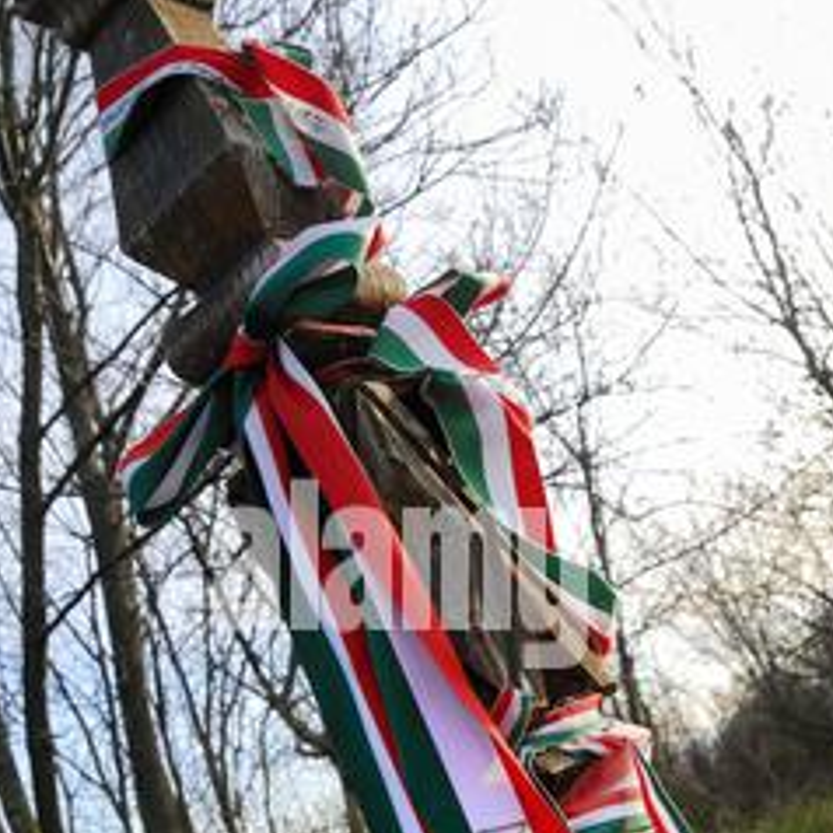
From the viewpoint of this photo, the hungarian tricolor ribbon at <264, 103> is 1.42 m away.
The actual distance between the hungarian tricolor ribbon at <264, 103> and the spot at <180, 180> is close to 0.11 m.
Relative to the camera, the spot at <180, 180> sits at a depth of 1.39 m.
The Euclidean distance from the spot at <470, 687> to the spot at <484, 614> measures 0.07 m.
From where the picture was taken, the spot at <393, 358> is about 1.32 m away.
